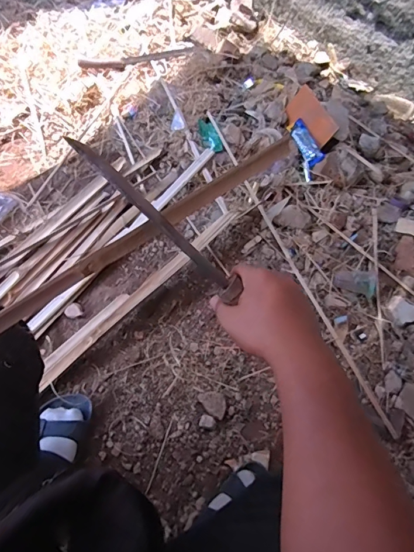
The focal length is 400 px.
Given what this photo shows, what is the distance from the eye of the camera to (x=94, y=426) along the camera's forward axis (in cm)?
75.1

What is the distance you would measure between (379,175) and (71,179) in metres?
0.85

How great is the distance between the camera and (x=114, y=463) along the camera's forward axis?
0.73 meters

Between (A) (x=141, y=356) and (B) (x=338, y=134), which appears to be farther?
(B) (x=338, y=134)

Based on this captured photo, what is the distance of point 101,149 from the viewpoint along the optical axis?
111.7cm

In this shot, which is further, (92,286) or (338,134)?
(338,134)

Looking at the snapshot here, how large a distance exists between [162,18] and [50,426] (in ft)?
4.39

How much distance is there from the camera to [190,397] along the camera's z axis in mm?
811

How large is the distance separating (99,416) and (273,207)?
2.130ft

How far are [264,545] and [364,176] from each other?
999mm

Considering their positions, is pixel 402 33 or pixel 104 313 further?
pixel 402 33

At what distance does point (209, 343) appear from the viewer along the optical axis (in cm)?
87.7

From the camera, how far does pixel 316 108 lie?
110.0 centimetres

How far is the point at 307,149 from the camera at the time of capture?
1.07 m

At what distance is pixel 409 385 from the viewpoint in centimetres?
85.1

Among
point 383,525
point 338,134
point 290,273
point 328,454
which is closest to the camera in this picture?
point 383,525

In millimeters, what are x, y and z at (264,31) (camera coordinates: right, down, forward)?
(203, -869, 1408)

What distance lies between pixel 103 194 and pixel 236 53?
700 mm

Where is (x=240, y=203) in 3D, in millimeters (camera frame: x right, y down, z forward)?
(89, -192, 1043)

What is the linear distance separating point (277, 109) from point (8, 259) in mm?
852

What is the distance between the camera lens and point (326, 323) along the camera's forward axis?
2.995 feet

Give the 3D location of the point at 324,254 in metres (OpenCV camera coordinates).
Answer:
(0.298, -0.055, 1.000)

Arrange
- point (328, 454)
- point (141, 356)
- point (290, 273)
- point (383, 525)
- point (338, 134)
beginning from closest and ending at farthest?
point (383, 525) → point (328, 454) → point (141, 356) → point (290, 273) → point (338, 134)
